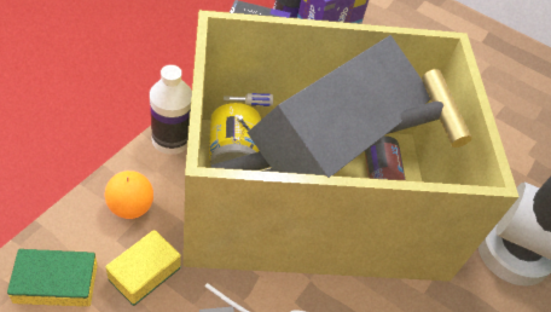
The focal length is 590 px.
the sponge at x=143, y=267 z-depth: 79.2 cm
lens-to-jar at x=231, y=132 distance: 90.9 cm
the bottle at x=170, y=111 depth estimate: 89.6 cm
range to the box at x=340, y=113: 74.8 cm
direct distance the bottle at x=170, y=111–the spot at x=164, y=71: 6.0 cm
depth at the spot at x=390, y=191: 71.2 cm
